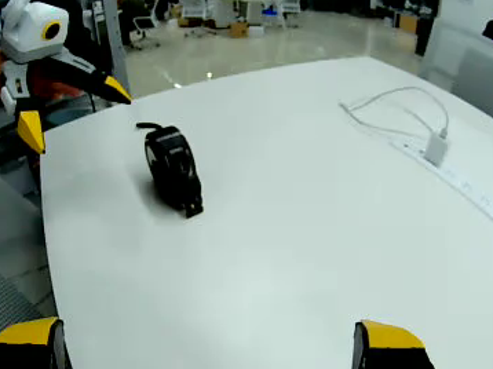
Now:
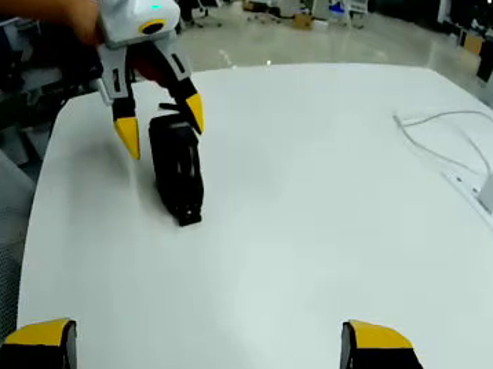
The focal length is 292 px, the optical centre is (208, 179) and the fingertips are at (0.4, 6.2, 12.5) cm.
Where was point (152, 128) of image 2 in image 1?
[148, 144]
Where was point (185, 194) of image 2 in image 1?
[186, 191]
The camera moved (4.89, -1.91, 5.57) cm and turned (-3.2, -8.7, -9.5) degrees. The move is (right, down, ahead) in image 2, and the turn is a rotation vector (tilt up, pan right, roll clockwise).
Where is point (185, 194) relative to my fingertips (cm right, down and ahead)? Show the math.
Same point in image 1: (186, 191)
Lens distortion: small
Without the rotation = (186, 191) rotated by (3.2, 8.7, 9.5) degrees = (230, 175)
Disparity in x = 230 - 185 = 45 px
Pixels from centre = 230 - 208 = 22 px
Depth = (focal length × move right - pixels from centre × move ahead) / disparity = (292 × 4.89 - 22 × 5.57) / 45 = (1427.88 - 122.54) / 45 = 1305.34 / 45 = 29.0 cm
Right of the camera = (x - centre x) × depth / focal length = (185 - 208) × 29.0 / 292 = -2.3 cm
Down from the camera = (y - centre y) × depth / focal length = (194 - 179) × 29.0 / 292 = 1.5 cm
Offset = (right, down, depth) - fingertips = (-2.3, 1.5, 29.0) - (0.4, 6.2, 12.5) = (-2.7, -4.7, 16.5) cm
Between the fingers? no
